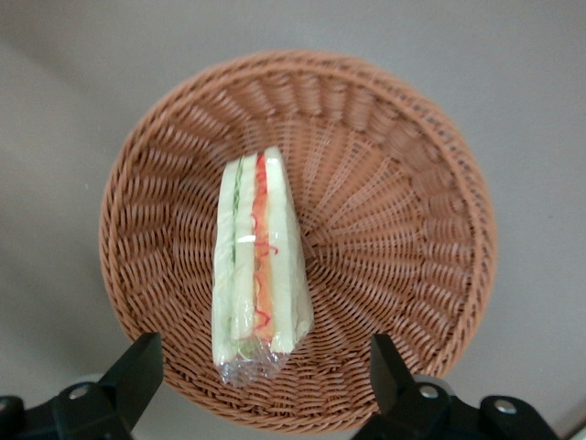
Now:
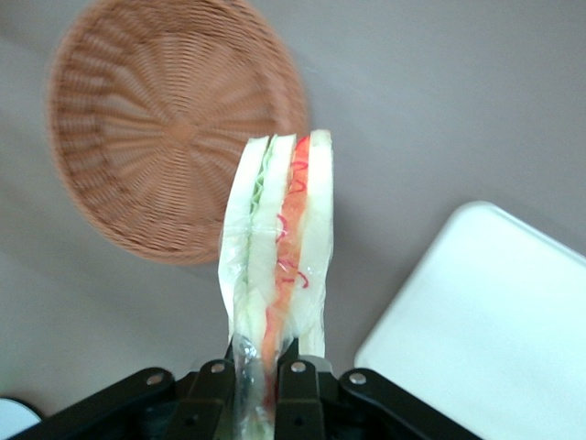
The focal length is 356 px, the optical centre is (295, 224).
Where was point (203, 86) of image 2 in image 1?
[333, 194]
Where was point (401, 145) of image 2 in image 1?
[569, 308]
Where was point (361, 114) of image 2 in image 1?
[528, 263]
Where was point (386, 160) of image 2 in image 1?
[546, 323]
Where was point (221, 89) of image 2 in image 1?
[357, 203]
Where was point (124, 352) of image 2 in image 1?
out of view
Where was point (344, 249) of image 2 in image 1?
hidden
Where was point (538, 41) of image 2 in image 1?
out of view
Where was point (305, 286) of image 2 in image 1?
moved
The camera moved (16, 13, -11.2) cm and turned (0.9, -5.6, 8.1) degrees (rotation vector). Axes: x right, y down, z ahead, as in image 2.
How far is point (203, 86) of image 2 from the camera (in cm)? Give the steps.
In image 1: (333, 194)
Lens distortion: small
Without the rotation = (333, 194) rotated by (-0.9, 5.6, -8.1) degrees = (364, 192)
Parallax in x = 364 - 203 = 161 px
Pixels from centre = 364 - 295 = 69 px
Depth = (focal length × move right - pixels from centre × move ahead) / parallax = (356 × 16 - 69 × (-11.2)) / 161 = (5696 - (-772.8)) / 161 = 6468.8 / 161 = 40.2 cm
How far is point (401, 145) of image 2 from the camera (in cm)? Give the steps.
In image 1: (569, 308)
Lens distortion: small
Without the rotation = (569, 308) rotated by (-0.9, 5.6, -8.1) degrees = (641, 276)
Parallax in x = 641 - 401 = 240 px
Pixels from centre = 641 - 295 = 346 px
Depth = (focal length × move right - pixels from centre × move ahead) / parallax = (356 × 16 - 346 × (-11.2)) / 240 = (5696 - (-3875.2)) / 240 = 9571.2 / 240 = 39.9 cm
